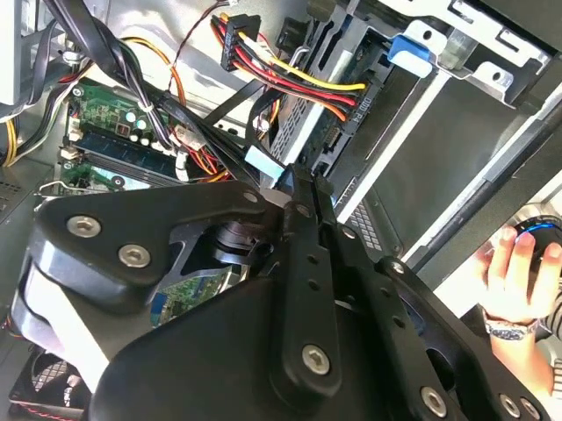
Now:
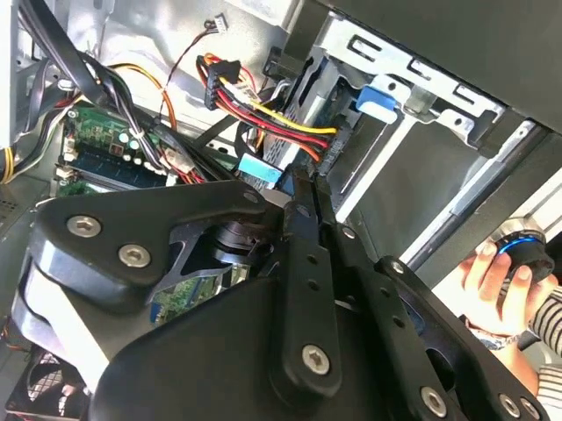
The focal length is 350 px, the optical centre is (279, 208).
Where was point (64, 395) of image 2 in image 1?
[69, 385]
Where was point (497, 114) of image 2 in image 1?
[542, 64]
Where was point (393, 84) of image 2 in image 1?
[429, 32]
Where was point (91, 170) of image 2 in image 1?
[97, 150]
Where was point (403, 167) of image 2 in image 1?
[423, 142]
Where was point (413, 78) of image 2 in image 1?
[453, 21]
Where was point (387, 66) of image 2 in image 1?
[426, 7]
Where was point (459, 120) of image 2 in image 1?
[498, 74]
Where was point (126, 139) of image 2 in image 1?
[133, 119]
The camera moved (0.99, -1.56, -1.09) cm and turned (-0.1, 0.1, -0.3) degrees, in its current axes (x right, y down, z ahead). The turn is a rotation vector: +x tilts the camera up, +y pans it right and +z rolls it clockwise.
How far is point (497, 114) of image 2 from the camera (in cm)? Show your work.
In image 1: (542, 64)
Lens distortion: small
With the camera's turn undone = (542, 64) rotated by (0.1, -0.1, 0.3) degrees = (542, 65)
Disparity in y = 65 - 114 = -49 px
Pixels from centre = 65 - 208 = -143 px
Depth = (focal length · move down - pixels from centre · move ahead) / disparity = (350 · (-1.56) - (-143) · (-1.09)) / (-49) = (-546 - 155.87) / (-49) = -701.87 / (-49) = 14.3 cm
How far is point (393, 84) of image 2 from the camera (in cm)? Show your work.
In image 1: (429, 32)
Lens distortion: small
With the camera's turn undone = (429, 32) rotated by (0.1, -0.1, 0.3) degrees = (429, 32)
Disparity in y = 32 - 84 = -52 px
Pixels from centre = 32 - 208 = -176 px
Depth = (focal length · move down - pixels from centre · move ahead) / disparity = (350 · (-1.56) - (-176) · (-1.09)) / (-52) = (-546 - 191.84) / (-52) = -737.84 / (-52) = 14.2 cm
